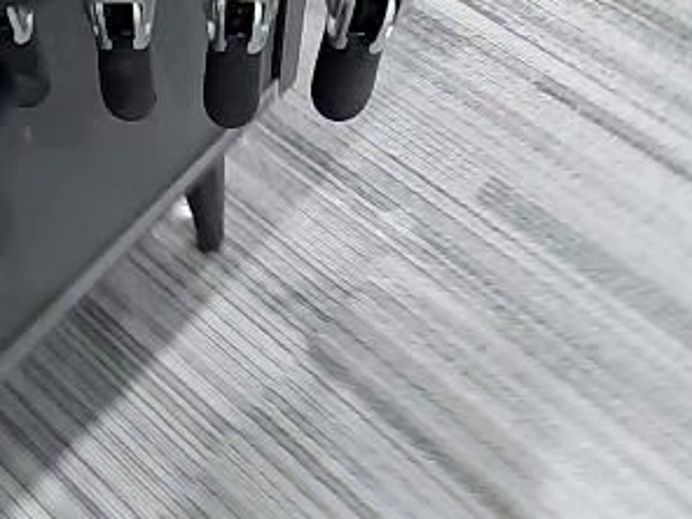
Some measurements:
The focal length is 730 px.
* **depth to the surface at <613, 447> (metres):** 0.59
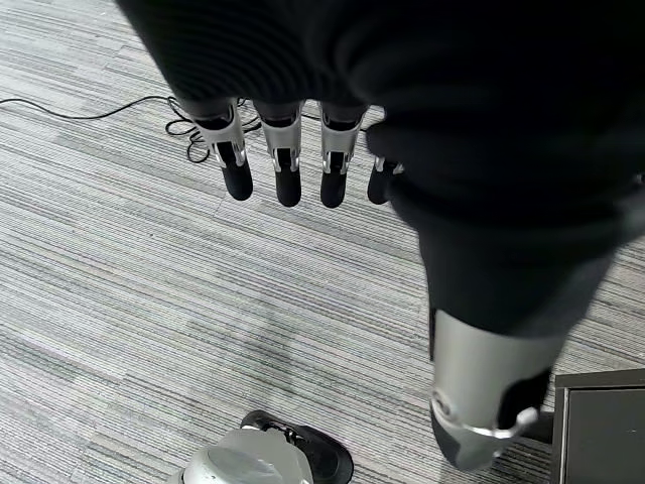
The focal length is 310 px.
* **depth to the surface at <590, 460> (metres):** 0.27
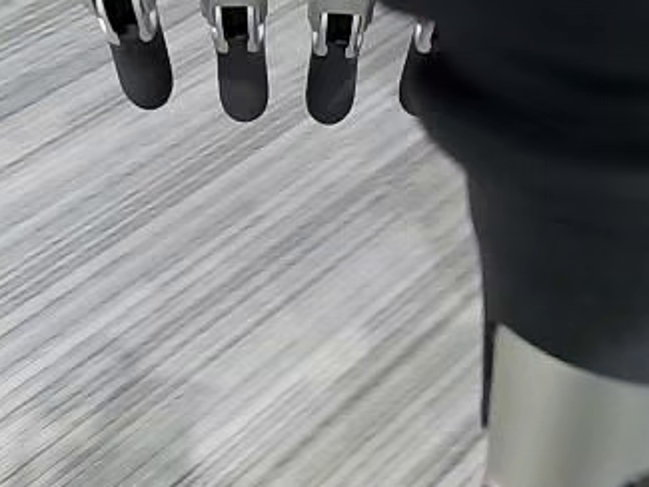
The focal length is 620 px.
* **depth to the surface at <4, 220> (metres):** 0.58
